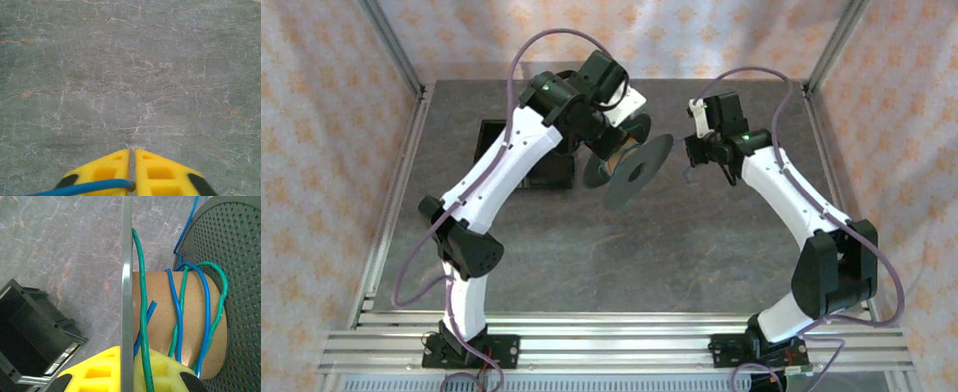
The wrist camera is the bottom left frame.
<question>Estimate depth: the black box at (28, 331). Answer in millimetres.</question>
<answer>Maybe 367 millimetres.</answer>
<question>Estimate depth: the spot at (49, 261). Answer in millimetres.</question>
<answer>Maybe 376 millimetres.</answer>
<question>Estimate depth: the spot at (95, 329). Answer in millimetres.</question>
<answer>Maybe 361 millimetres.</answer>
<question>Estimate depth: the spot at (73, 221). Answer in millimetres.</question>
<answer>Maybe 377 millimetres.</answer>
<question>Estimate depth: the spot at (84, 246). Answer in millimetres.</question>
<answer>Maybe 372 millimetres.</answer>
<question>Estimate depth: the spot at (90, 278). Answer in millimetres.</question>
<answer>Maybe 368 millimetres.</answer>
